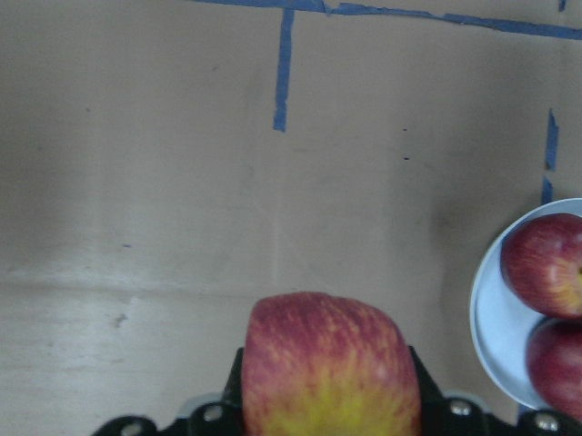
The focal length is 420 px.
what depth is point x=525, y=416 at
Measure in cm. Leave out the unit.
10.7
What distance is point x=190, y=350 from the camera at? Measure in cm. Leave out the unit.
34.8
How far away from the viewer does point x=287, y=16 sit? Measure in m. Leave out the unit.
0.340
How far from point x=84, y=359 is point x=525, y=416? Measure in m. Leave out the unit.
0.333
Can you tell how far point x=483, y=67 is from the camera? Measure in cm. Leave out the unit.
35.4
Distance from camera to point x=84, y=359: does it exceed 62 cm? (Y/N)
N
